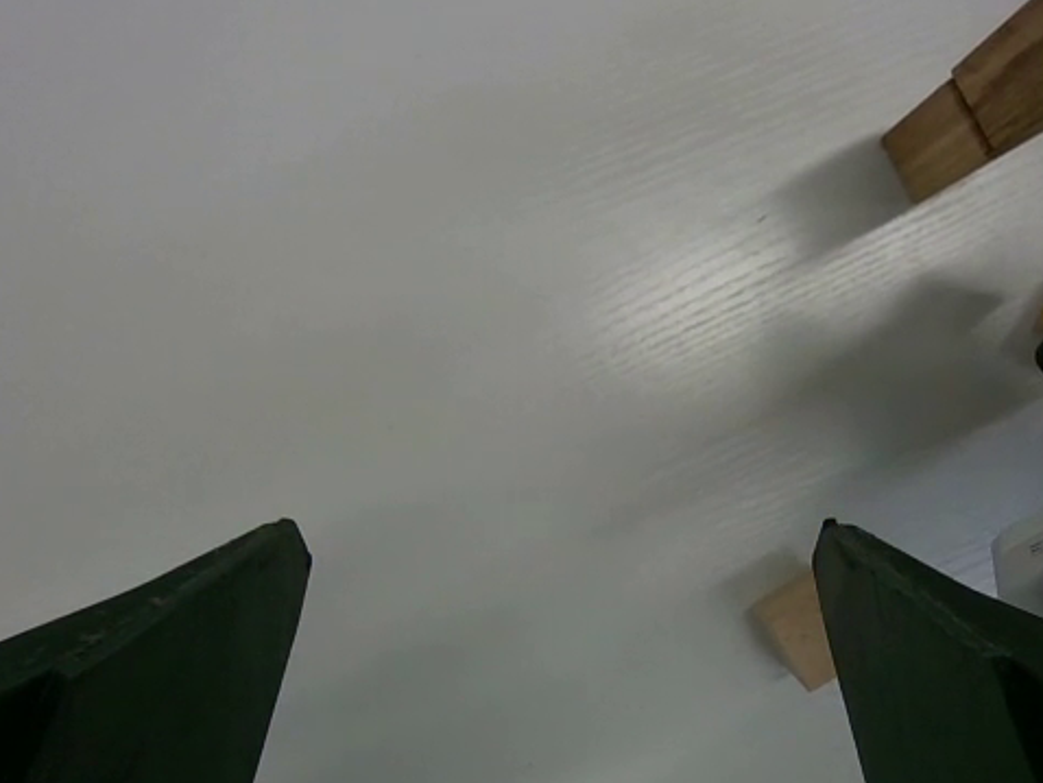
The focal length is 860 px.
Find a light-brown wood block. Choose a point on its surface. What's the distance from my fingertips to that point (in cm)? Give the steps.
Where the fingertips would meet: pixel (556, 541), depth ≈ 14.9 cm
Light-brown wood block: pixel (939, 145), depth ≈ 29.4 cm
Ahead = object depth − fingertip depth = 29.4 − 14.9 = 14.5 cm
Right of the fingertips ≈ 12.6 cm
Down from the fingertips ≈ -11.9 cm
Straight-line distance = √(ahead² + right² + down²) = √(14.5² + 12.6² + (-11.9)²) = 22.6 cm
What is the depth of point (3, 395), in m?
0.314
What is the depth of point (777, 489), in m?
0.329
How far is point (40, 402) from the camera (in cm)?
31.4
